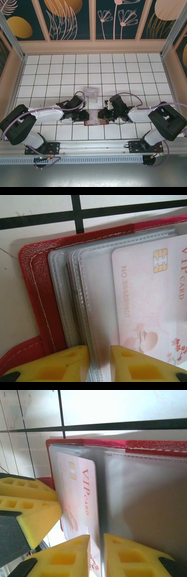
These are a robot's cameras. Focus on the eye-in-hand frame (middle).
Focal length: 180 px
<question>How far does the card @ (155, 300) sit from the gripper fingertips? Report lengths in inches. Number only.</question>
<answer>1.6</answer>
